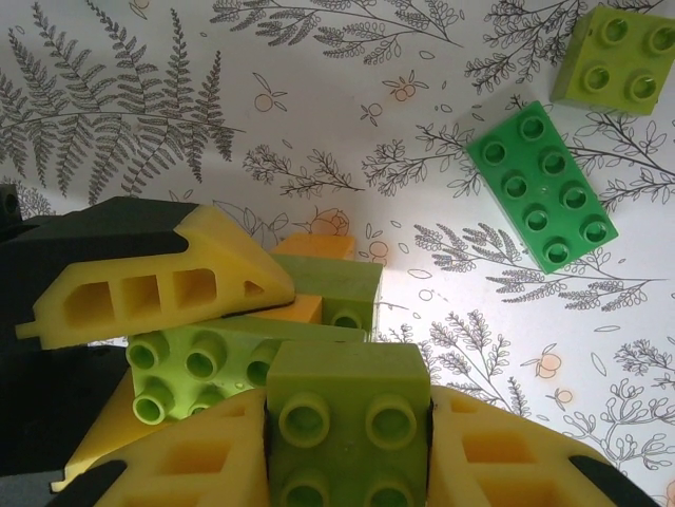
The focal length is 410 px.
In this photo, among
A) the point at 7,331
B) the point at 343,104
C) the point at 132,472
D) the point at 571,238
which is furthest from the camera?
the point at 343,104

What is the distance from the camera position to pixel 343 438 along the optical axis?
0.266 feet

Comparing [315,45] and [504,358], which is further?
[504,358]

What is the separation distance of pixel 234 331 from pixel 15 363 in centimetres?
6.9

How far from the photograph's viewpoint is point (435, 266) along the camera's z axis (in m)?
0.198

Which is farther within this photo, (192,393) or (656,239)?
(656,239)

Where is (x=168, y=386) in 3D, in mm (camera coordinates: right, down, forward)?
(-47, 36, 111)

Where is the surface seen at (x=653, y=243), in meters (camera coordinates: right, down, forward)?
(0.137, -0.004, 0.178)

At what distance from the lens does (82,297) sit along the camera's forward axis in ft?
0.321

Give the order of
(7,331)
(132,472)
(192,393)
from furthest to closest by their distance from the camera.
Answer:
(192,393)
(7,331)
(132,472)

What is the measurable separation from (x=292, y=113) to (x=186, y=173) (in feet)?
0.207

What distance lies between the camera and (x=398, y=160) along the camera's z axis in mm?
188

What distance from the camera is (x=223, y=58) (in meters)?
0.189

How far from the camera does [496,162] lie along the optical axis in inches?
6.37

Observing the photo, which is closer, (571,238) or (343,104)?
(571,238)

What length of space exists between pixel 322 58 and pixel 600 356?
0.624ft

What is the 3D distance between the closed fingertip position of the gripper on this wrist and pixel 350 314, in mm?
36

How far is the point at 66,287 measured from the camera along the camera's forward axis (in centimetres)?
9.1

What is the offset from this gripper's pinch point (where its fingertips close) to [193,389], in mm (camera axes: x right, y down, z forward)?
(-41, 1, 17)

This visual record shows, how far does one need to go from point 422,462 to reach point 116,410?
0.093 meters

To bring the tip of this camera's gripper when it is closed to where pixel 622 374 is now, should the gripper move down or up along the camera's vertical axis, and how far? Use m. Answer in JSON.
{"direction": "down", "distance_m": 0.023}

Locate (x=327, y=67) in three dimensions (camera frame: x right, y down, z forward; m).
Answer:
(-0.006, -0.083, 0.183)

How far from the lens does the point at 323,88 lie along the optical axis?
185 millimetres

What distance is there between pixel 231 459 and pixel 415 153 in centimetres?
15.2

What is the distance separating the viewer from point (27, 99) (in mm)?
211

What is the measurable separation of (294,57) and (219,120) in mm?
46

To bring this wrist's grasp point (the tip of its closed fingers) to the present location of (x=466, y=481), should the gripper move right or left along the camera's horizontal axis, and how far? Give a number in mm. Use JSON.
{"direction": "right", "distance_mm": 18}
